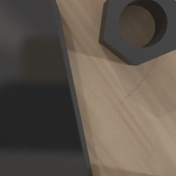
> what is distance between the nut located at (160, 14) and the surface at (129, 108)
Just about 3.8 centimeters.
> Estimate depth: the nut located at (160, 14).
Maybe 11.5 centimeters.
> How far does the surface at (20, 174) lie from the point of view of this shot?
11.5 centimeters or so.
> The surface at (70, 43) — depth?
I'd estimate 12.1 centimeters.
> What's the depth of the surface at (129, 108) in this frame?
It's roughly 12.6 centimeters from the lens.
